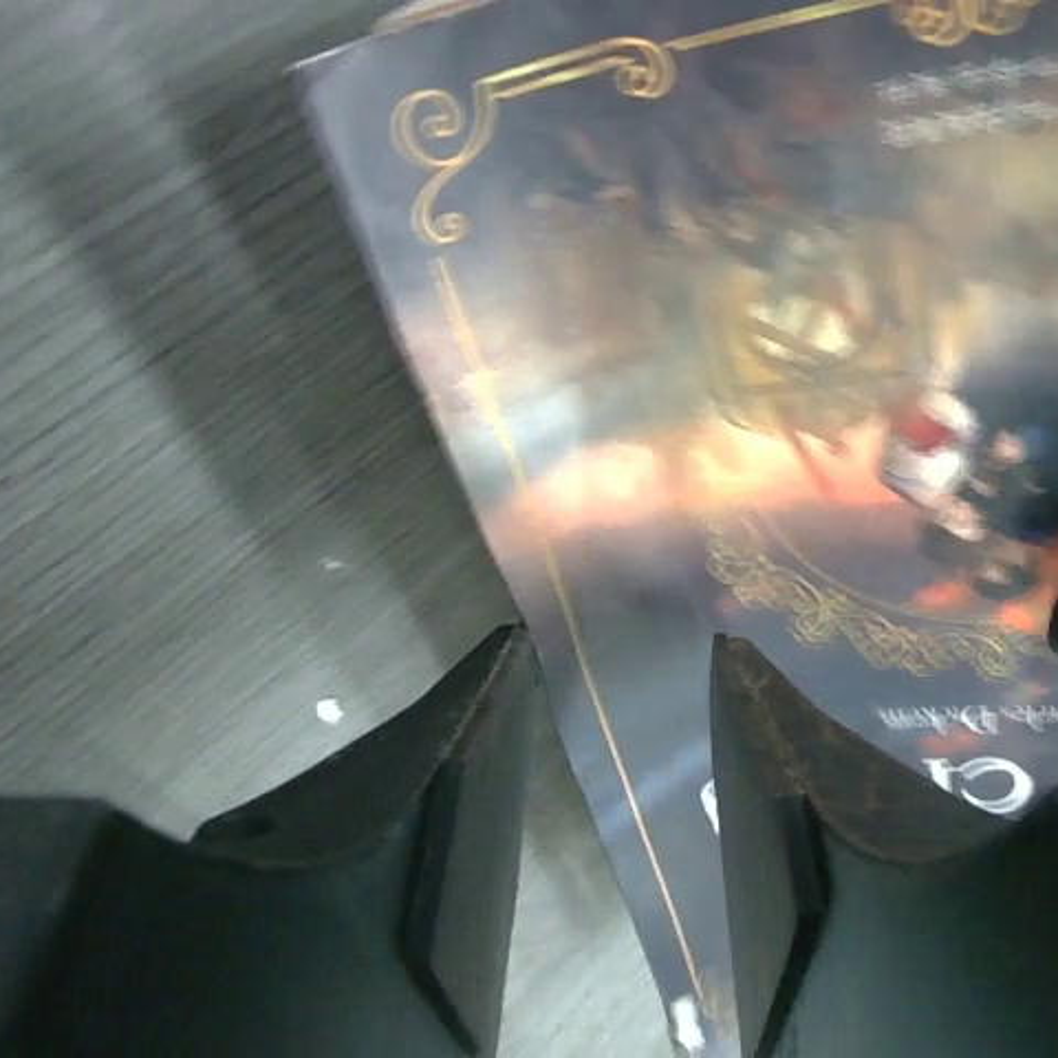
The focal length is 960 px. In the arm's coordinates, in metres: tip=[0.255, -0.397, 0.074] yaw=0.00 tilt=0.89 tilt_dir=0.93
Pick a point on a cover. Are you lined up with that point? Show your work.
Cover: pixel (759, 439)
Where the gripper would land if it went straight down: (539, 614)
Gap right in the picture ≈ 0.017 m
Gap up in the picture ≈ 0.033 m
Picture right, in the arm's axes = (cos(yaw), sin(yaw)) = (cos(0.00), sin(0.00)) = (1.000, 0.000)
Picture up, in the arm's axes = (-sin(yaw), cos(yaw)) = (0.000, 1.000)
Move = gap right × picture right + gap up × picture up = 0.017 × (1.000, 0.000) + 0.033 × (0.000, 1.000) = (0.017, 0.033) m
Goal = tip + move = (0.255, -0.397) + (0.017, 0.033) = (0.272, -0.364) m
Distance to move = √(0.017² + 0.033²) = 0.037 m
Lined up (within 0.02 m)? 0.037 ≥ 0.02, so no
